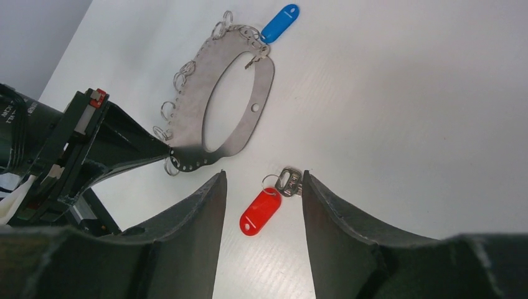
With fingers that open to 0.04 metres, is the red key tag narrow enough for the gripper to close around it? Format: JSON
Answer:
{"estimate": true}
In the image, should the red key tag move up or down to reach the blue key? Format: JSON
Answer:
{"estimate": "up"}
